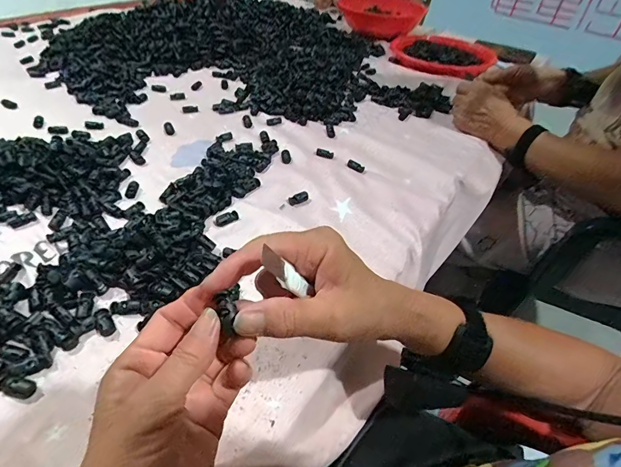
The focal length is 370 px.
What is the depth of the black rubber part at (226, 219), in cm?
46.3
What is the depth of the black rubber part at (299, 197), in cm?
50.5
